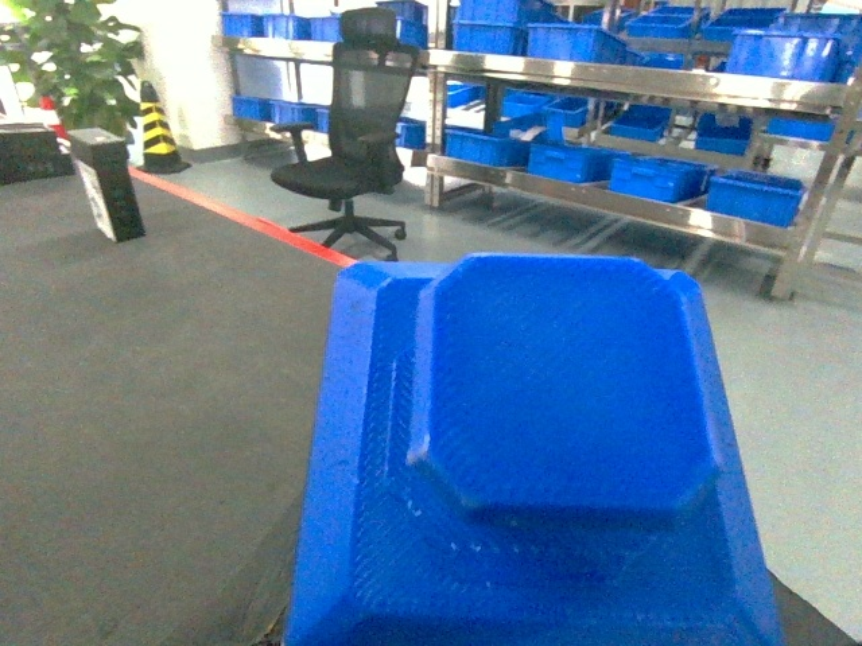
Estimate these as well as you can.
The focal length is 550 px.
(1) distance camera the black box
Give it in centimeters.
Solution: 73cm
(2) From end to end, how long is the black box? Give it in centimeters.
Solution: 15cm
